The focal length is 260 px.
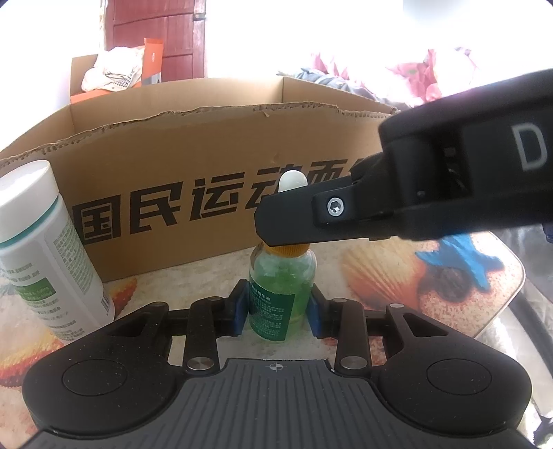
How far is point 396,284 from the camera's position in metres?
0.18

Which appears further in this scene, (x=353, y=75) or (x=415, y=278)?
(x=353, y=75)

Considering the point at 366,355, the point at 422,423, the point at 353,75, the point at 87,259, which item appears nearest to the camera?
the point at 422,423

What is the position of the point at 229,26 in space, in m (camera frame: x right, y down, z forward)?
(-0.348, -1.463, 1.445)

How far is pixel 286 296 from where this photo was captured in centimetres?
10.9

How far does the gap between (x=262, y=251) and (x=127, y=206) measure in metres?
0.09

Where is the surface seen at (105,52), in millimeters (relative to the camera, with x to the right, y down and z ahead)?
(-965, -987, 957)

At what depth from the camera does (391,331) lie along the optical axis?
0.08m

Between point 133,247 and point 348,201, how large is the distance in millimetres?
145

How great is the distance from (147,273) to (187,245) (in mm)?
40

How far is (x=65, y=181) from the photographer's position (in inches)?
4.15

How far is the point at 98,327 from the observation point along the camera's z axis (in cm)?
11.8

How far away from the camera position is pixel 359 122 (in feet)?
0.55

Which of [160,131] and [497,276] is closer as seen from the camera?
[160,131]

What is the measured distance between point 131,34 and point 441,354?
2.15 metres

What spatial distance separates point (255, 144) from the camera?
5.79 inches

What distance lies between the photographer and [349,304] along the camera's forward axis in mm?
100

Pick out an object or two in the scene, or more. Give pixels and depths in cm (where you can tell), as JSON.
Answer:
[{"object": "cardboard box", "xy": [214, 166], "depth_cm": 14.5}, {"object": "white pill bottle", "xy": [38, 249]}, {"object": "small dropper bottle", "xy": [280, 276], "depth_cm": 10.5}]
